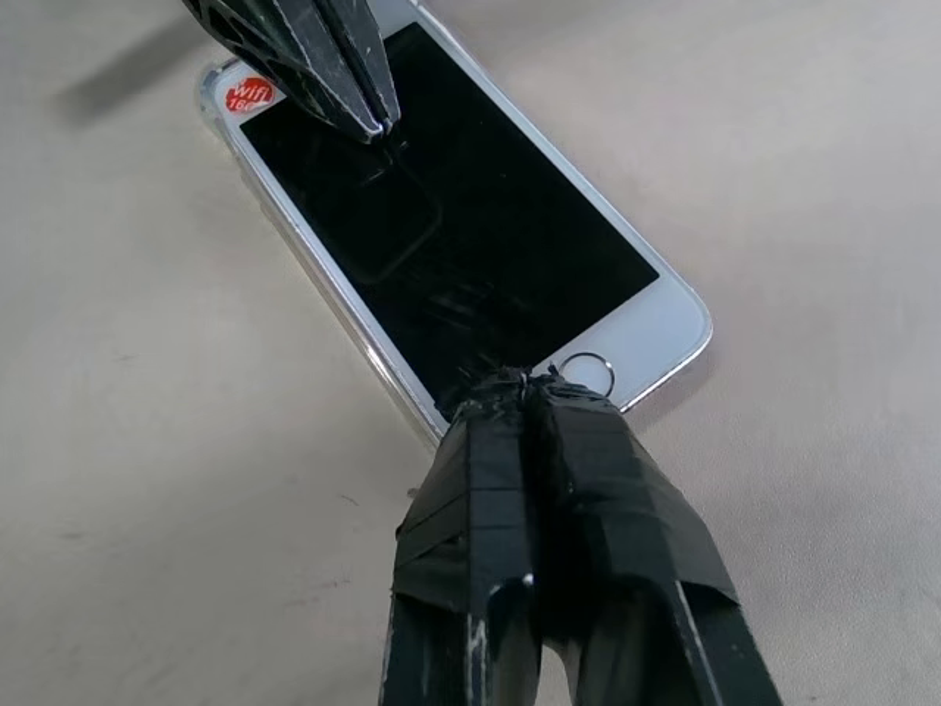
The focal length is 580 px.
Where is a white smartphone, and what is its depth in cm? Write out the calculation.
Pixel: (462, 250)
Edge pixels: (334, 305), (545, 141)
Span in the image = sqrt((545 - 334)**2 + (305 - 141)**2) = 267 px
Physical span ~ 5.5 cm
Depth = focal length * physical span / span in the image = 580 * 5.5 / 267 = 11.9 cm
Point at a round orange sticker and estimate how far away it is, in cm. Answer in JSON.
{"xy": [253, 91], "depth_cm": 12.8}
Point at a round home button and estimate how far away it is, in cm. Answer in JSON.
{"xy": [585, 368], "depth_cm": 10.4}
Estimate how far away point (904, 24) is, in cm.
12.9
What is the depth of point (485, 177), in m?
0.12
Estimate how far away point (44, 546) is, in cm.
10.6
